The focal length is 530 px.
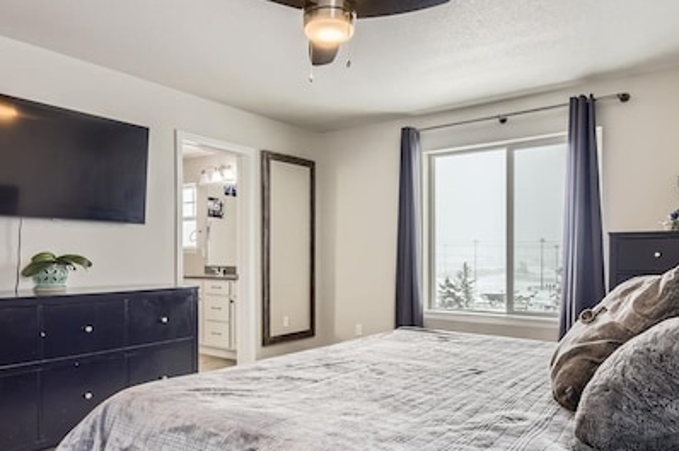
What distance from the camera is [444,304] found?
5.19 m

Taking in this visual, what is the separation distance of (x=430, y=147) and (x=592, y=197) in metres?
1.63

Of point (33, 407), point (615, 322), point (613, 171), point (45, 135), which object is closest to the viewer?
point (615, 322)

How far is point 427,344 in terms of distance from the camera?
2769 mm

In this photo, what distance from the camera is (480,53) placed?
12.1 ft

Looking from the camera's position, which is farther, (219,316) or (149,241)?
(219,316)

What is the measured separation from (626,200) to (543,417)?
3.16 meters

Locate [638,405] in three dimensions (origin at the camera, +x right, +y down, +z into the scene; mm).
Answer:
(636, 383, 1101)

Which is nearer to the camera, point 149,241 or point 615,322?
point 615,322

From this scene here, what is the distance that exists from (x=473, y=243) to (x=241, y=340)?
2439mm

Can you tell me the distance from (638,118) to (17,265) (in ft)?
14.8

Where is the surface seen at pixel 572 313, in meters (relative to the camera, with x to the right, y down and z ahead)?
(1.80, 0.68, 4.06)

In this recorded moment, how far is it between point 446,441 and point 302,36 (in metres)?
2.73

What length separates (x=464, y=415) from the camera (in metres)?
1.52

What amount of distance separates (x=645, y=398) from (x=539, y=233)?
3728 millimetres

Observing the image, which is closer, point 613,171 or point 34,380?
point 34,380

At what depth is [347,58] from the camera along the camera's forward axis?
3739mm

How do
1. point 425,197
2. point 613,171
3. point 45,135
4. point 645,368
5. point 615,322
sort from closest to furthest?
point 645,368, point 615,322, point 45,135, point 613,171, point 425,197

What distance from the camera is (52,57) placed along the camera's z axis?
3.68m

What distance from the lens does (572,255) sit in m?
4.12

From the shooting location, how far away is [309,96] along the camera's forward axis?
462 cm

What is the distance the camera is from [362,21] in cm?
318

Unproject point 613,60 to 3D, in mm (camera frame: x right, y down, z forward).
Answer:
(1913, -1139, 3799)
